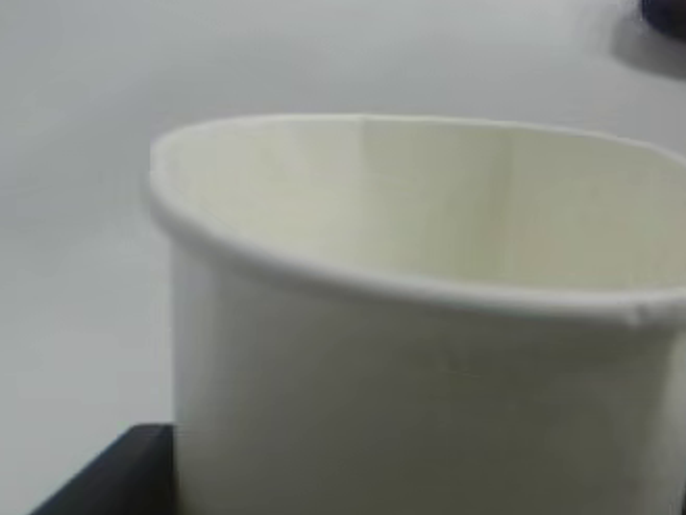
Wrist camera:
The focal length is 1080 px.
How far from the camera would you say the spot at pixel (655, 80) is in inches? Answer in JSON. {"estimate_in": 13.2}
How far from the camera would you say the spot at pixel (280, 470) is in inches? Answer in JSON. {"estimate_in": 3.6}
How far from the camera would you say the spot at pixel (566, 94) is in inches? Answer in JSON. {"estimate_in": 13.0}
